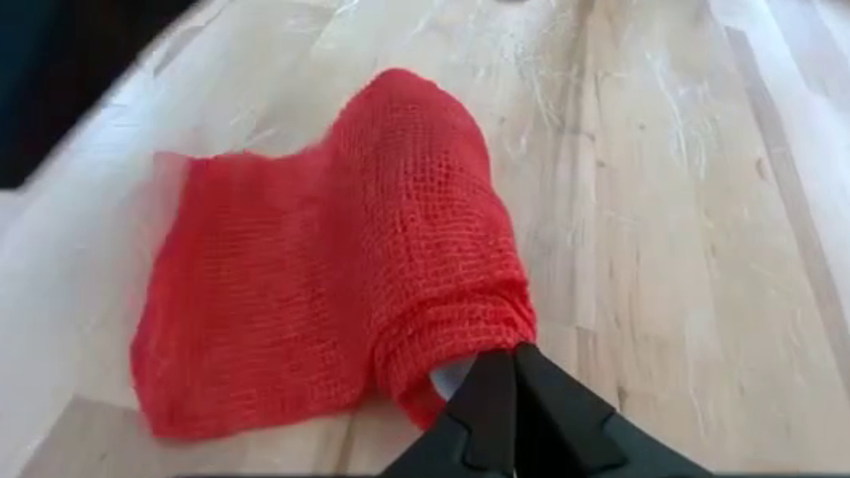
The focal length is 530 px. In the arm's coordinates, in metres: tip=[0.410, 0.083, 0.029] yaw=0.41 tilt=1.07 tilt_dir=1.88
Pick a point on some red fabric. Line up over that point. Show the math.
Red fabric: pixel (338, 279)
Where the gripper would land: (476, 443)
Gap right in the picture: about -0.041 m
Gap up in the picture: about 0.034 m
Picture right, in the arm's axes = (cos(yaw), sin(yaw)) = (cos(0.41), sin(0.41)) = (0.917, 0.399)
Picture up, in the arm's axes = (-sin(yaw), cos(yaw)) = (-0.399, 0.917)
Move = gap right * picture right + gap up * picture up = -0.041 * (0.917, 0.399) + 0.034 * (-0.399, 0.917) = (-0.051, 0.015) m
Goal = tip + move = (0.410, 0.083) + (-0.051, 0.015) = (0.359, 0.098) m
Distance to move = sqrt((-0.051)^2 + 0.015^2) = 0.053 m
Lined up already (within 0.02 m)? 0.053 >= 0.02, so no
